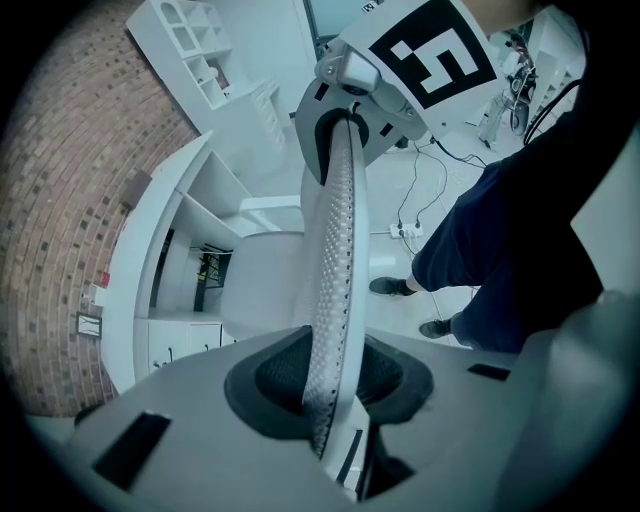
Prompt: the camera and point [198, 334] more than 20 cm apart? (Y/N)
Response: Y

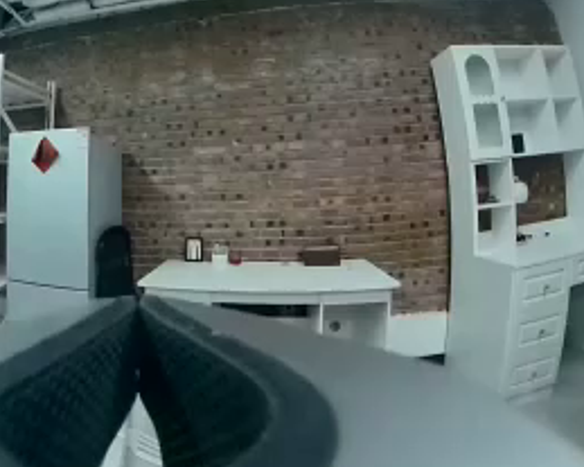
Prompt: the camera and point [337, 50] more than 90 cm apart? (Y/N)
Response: Y

